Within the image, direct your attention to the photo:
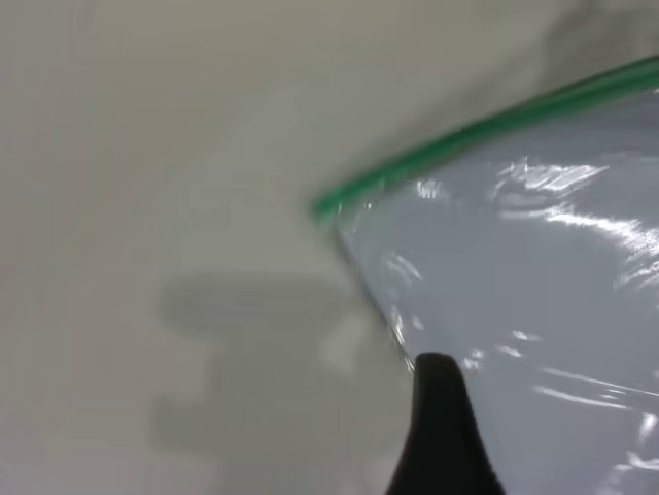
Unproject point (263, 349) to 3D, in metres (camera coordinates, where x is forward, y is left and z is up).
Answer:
(0.350, 0.041, -0.052)

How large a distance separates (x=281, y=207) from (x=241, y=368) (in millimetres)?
92

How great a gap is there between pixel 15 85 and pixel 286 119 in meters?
0.15

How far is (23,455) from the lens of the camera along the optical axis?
34.0cm

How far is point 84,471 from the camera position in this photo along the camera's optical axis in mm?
341

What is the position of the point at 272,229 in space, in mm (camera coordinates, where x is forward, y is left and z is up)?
(357, 36, 15)

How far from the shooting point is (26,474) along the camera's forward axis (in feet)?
1.11

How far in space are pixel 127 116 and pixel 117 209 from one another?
54mm

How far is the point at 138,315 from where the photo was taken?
352 millimetres

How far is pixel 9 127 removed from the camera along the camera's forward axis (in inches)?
14.04

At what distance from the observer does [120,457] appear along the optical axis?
0.34 metres

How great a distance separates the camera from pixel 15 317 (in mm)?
347

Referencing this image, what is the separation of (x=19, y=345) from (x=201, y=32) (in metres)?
0.20

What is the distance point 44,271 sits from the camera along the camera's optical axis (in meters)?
0.35

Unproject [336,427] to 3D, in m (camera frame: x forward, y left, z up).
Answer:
(0.346, 0.000, -0.094)

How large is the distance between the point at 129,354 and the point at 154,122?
132mm

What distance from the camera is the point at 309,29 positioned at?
0.37m

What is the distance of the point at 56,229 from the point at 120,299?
5.3 cm
